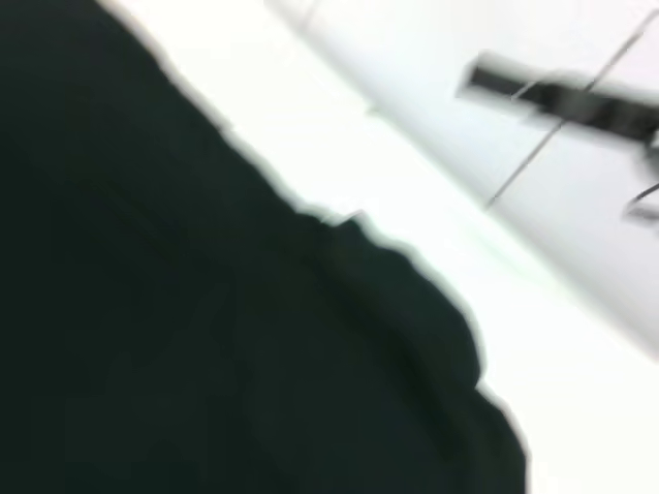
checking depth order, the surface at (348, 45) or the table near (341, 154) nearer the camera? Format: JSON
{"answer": "table near (341, 154)"}
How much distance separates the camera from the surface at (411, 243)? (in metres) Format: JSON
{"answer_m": 0.676}
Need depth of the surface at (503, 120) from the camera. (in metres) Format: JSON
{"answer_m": 0.835}
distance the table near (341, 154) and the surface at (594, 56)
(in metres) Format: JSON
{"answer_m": 0.327}
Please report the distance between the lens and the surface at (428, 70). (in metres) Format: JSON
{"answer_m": 0.865}
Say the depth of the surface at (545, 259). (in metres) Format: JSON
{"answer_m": 0.847}
